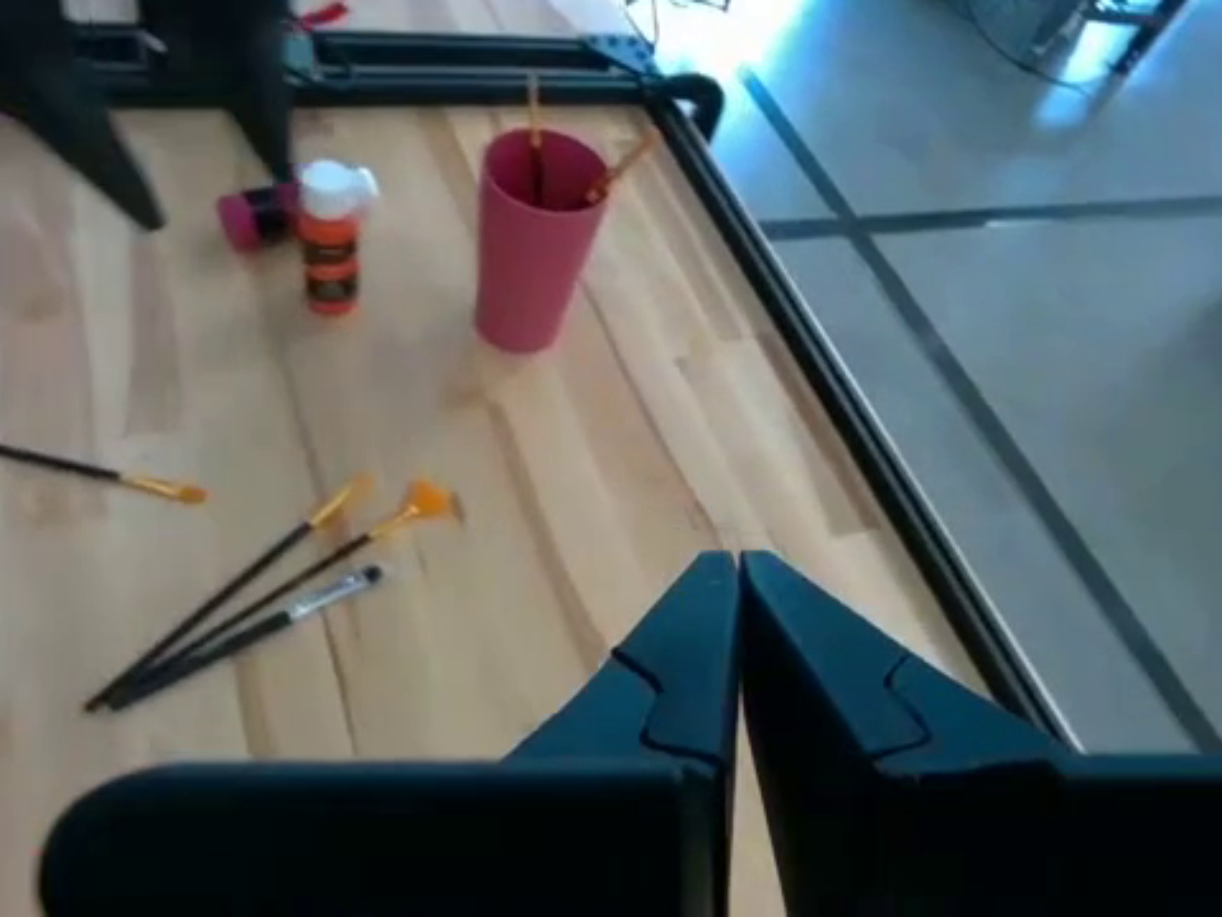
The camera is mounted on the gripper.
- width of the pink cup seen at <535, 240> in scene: 2.6 inches.
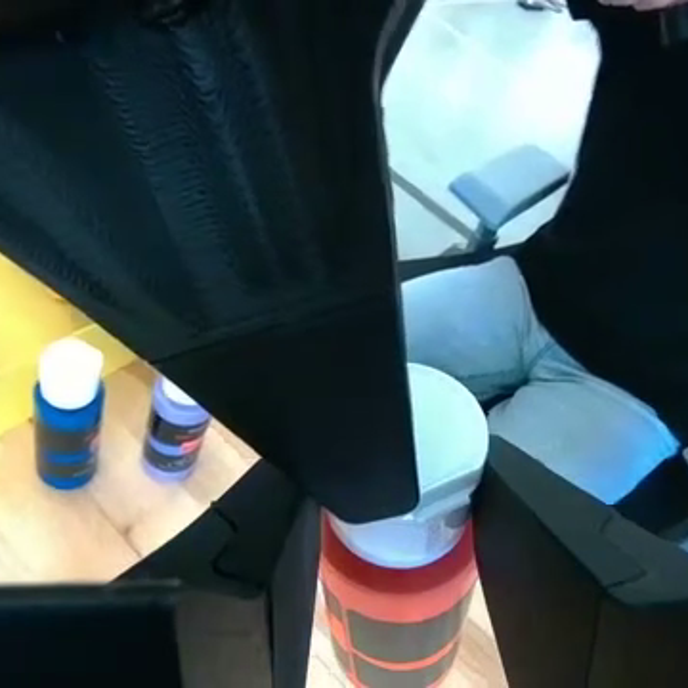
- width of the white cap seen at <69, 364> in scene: 1.1 inches.
